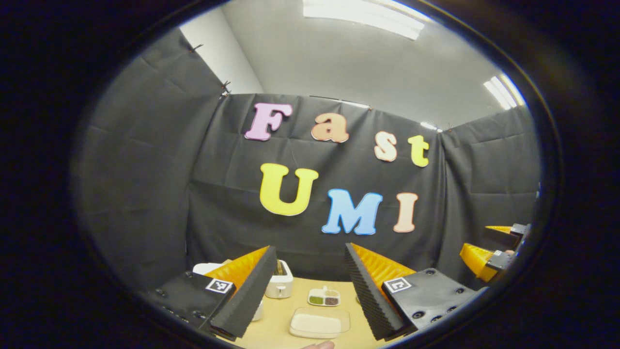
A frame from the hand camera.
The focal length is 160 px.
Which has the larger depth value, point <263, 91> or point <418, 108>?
Point <263, 91>.
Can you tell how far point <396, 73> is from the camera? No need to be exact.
Approximately 1.5 m.
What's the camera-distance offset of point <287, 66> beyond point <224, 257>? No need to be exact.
Approximately 1.2 m.
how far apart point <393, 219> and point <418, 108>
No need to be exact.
Approximately 2.6 m.
